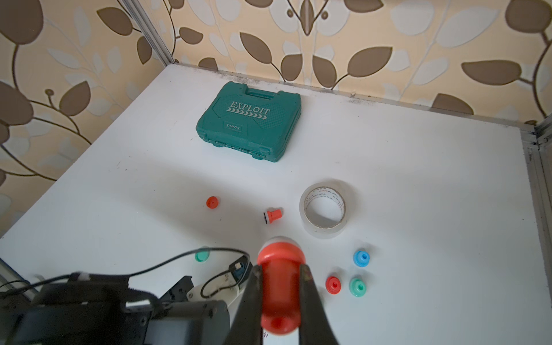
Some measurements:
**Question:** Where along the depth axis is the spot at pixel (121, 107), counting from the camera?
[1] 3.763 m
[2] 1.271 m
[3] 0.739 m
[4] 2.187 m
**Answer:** [3]

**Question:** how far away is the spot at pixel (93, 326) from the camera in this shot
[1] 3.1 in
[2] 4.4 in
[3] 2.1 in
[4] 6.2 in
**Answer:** [4]

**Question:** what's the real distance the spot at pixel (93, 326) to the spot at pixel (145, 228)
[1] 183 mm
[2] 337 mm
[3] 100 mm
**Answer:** [2]

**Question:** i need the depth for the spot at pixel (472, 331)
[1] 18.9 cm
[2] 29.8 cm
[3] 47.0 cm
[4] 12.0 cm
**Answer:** [2]

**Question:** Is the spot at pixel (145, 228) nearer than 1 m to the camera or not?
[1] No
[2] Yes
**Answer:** [2]

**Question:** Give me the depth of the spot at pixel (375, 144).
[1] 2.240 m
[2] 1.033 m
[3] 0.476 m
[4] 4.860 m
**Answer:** [3]

